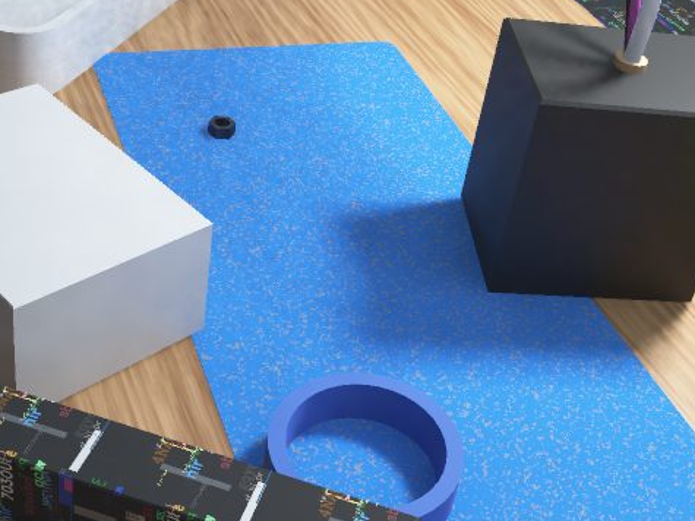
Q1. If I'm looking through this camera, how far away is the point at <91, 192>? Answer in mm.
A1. 567 mm

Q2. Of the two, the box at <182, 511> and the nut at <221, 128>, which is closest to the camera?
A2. The box

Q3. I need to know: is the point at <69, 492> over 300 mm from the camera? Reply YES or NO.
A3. YES

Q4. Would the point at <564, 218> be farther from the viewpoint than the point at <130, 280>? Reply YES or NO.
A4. YES

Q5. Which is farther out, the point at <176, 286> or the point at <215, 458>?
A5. The point at <176, 286>

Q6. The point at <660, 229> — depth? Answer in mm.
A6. 642 mm

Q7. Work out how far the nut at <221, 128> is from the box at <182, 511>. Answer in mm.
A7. 345 mm

